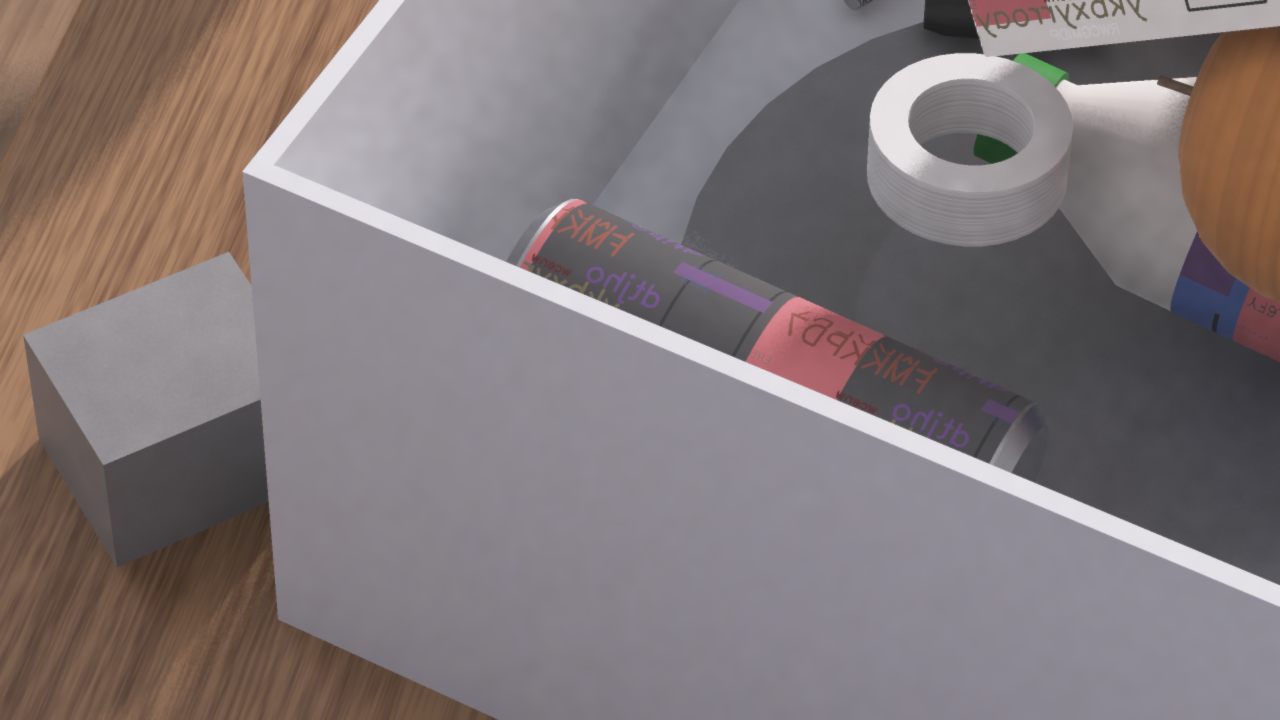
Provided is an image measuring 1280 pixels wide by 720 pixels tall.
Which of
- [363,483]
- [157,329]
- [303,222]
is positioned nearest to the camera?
[303,222]

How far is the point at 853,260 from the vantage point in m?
1.078

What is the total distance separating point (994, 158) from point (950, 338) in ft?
0.179

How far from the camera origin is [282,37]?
113.7 cm

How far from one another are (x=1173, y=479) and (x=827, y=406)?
0.221m

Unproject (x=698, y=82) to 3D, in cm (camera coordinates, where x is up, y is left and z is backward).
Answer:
(7.9, -1.7, -112.6)

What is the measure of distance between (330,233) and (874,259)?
243mm

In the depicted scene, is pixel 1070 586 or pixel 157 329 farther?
pixel 157 329

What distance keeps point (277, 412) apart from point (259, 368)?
15mm

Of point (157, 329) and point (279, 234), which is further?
point (157, 329)

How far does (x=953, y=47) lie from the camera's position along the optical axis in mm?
1118

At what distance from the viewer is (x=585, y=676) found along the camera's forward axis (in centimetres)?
95.6

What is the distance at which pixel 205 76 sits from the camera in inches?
44.36

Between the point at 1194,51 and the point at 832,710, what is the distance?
28.8cm

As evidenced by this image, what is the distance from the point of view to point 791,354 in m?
0.945

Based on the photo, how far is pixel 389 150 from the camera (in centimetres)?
93.9

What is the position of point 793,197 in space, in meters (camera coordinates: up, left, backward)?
(0.044, -0.042, -1.084)

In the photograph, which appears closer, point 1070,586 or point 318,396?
point 1070,586

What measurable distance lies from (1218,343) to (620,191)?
170 mm

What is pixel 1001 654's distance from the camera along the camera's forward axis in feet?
2.843

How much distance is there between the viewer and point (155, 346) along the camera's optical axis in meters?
1.008

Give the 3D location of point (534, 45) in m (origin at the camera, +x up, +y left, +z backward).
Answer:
(0.080, 0.027, -1.003)

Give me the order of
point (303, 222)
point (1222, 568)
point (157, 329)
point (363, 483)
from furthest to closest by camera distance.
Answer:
point (157, 329) → point (363, 483) → point (303, 222) → point (1222, 568)
